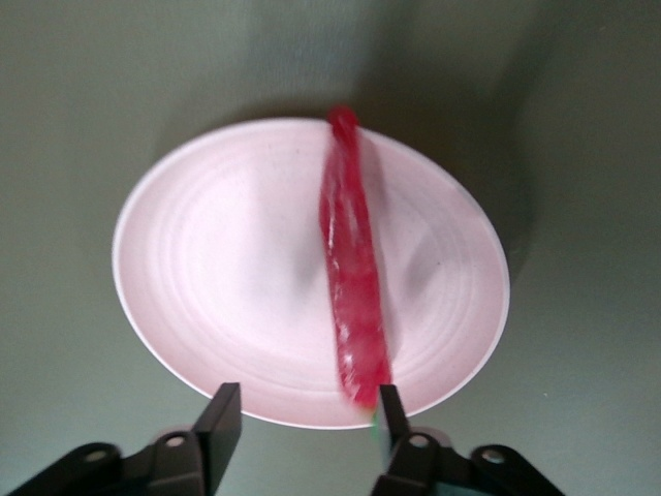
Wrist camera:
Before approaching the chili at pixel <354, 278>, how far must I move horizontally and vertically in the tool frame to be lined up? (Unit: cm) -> right: 2 cm and up: 5 cm
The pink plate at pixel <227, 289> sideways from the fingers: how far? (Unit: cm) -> left: 5 cm
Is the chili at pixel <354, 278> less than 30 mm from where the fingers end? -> no
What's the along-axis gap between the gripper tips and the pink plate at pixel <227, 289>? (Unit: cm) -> about 7 cm
